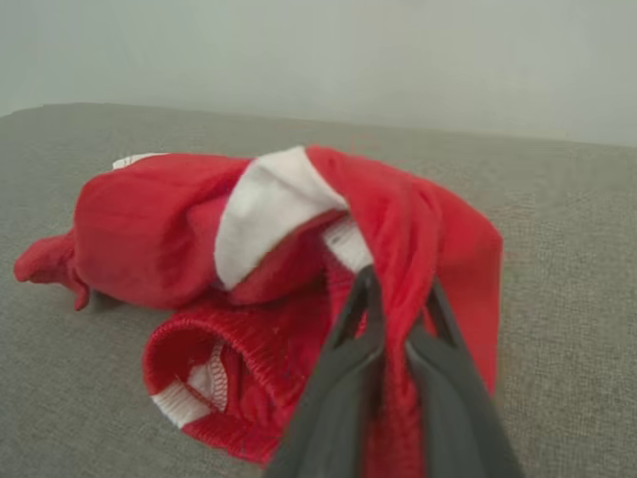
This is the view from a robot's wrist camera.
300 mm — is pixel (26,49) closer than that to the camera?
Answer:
no
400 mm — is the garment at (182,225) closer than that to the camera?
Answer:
yes
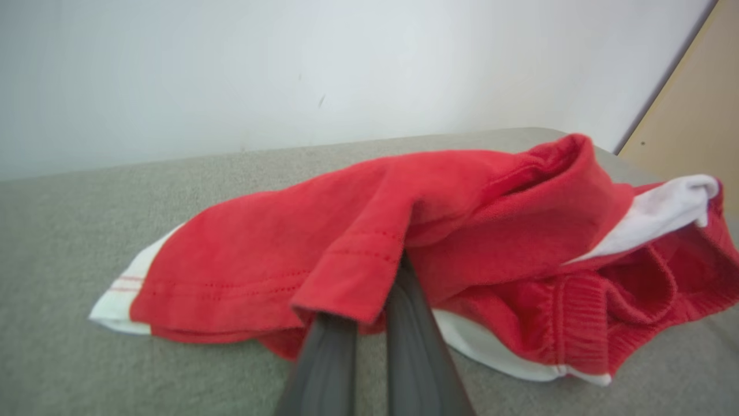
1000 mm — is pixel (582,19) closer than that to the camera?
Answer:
yes
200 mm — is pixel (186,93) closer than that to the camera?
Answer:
no
